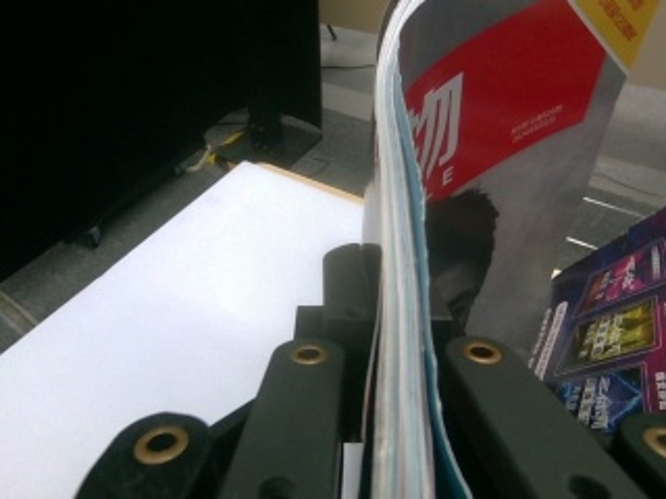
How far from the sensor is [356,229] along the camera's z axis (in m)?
0.497

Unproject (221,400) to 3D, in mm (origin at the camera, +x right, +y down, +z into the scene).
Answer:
(-91, 124, 370)

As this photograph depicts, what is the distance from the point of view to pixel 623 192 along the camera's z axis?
148.1 centimetres

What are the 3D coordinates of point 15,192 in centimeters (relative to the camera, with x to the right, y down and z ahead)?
(-82.0, -14.8, 115.3)

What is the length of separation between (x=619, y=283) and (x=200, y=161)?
1.636 meters

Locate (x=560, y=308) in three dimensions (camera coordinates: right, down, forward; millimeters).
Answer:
(166, 43, 330)

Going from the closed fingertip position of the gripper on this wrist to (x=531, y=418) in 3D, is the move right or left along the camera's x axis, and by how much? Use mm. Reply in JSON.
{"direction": "right", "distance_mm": 17}

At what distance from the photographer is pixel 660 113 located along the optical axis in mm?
1784

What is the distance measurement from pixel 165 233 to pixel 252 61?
113.1cm

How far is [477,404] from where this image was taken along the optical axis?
60 millimetres

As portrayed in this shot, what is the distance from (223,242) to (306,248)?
0.306 ft

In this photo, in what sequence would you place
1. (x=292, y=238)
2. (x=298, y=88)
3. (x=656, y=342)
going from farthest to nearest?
(x=298, y=88) → (x=292, y=238) → (x=656, y=342)

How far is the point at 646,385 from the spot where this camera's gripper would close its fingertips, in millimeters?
185

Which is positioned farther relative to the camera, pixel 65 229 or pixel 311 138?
pixel 311 138

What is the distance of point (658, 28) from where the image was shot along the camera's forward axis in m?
1.185

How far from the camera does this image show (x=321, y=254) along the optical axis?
47.5cm

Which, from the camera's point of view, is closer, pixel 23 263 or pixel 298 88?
pixel 23 263

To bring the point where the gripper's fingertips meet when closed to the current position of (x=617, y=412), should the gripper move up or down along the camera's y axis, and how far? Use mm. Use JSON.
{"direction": "down", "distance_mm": 73}

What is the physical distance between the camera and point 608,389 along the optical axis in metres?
0.235

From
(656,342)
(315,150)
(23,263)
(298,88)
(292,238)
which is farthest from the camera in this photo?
(315,150)

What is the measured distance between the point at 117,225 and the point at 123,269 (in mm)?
1170

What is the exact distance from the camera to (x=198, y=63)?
145.5 cm

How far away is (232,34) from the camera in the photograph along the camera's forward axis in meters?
1.441

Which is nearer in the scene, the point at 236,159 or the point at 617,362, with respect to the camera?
the point at 617,362

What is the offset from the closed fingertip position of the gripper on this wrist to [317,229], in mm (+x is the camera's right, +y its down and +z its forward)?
(-25, -29, 387)

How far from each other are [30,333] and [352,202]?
0.355m

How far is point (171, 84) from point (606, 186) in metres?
1.451
